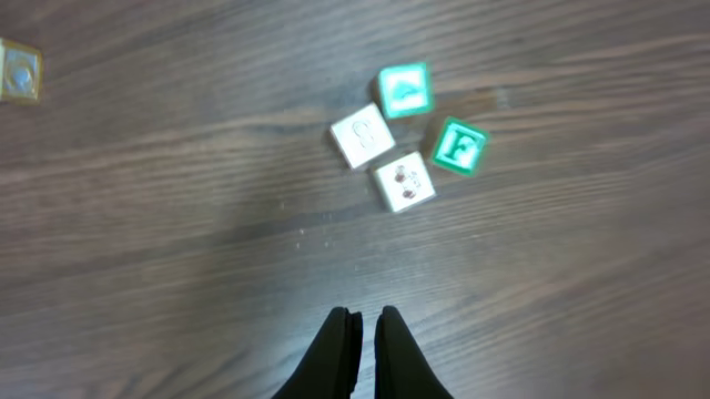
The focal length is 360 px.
Can I get the width of the blue-faced cube seen at (403, 79)? 3.2 cm
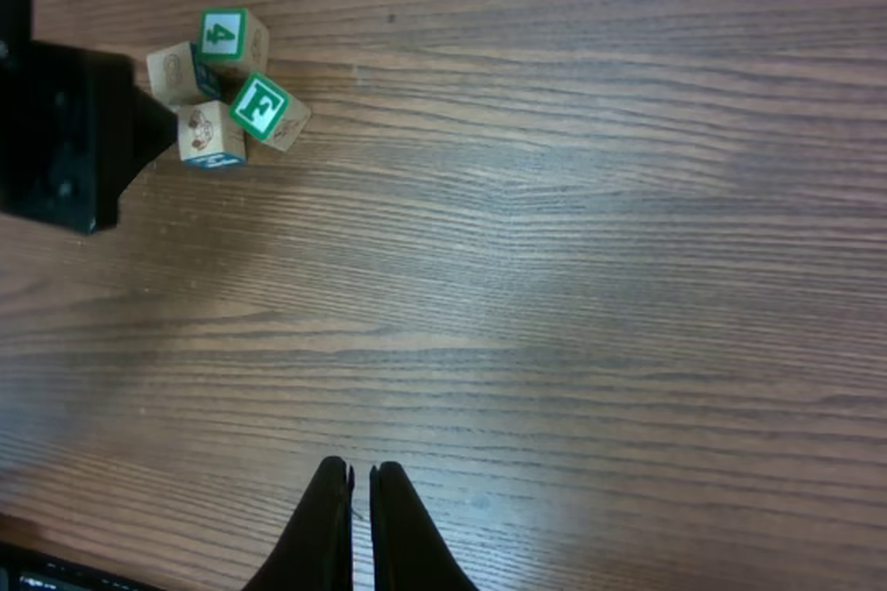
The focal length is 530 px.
Can I get the width of the green-framed picture cube seen at (268, 112)? 4.0 cm
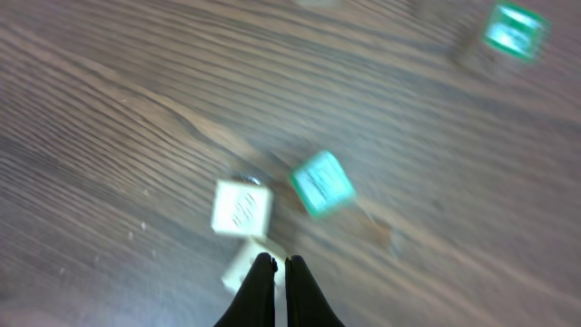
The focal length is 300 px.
Can I get the width of the green cube seen at (320, 180)? 2.9 cm
